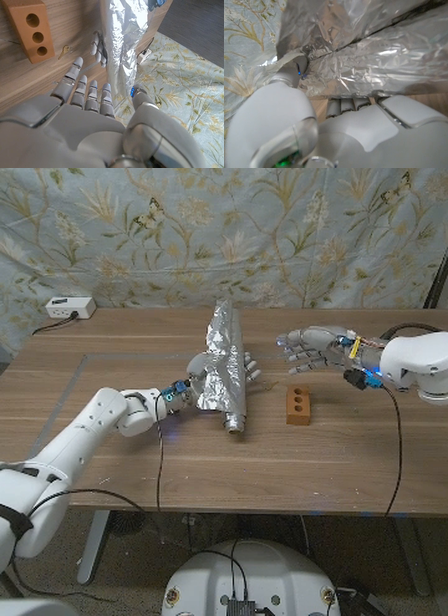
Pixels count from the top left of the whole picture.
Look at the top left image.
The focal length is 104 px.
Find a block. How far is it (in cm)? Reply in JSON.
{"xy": [29, 28], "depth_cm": 17.7}
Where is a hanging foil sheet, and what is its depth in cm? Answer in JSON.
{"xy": [124, 42], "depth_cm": 23.5}
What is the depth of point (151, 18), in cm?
58.4
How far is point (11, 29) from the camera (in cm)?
19.2
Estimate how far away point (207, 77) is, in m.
0.736
